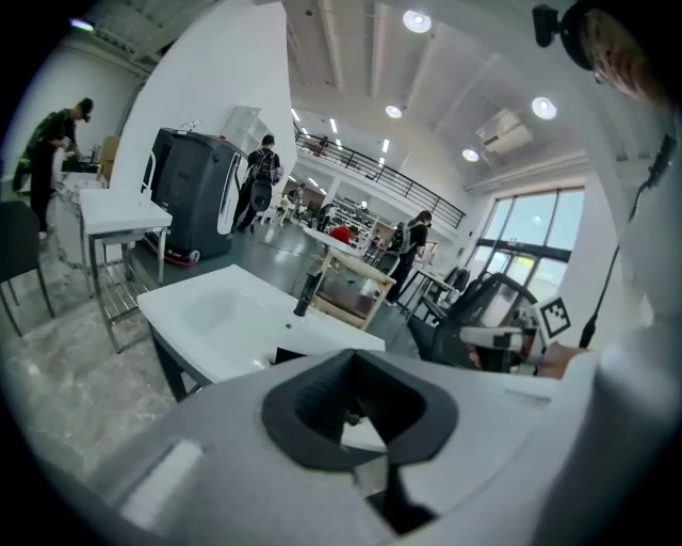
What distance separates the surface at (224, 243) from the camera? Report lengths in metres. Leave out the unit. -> 1.423
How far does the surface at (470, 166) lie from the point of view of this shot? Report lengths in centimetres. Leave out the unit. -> 435.8
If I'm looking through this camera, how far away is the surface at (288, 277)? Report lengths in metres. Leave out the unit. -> 1.934
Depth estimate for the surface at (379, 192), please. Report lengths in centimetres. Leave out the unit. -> 518.5
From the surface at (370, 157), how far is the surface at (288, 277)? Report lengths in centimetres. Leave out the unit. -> 549.9
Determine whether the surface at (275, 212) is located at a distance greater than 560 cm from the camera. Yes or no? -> no
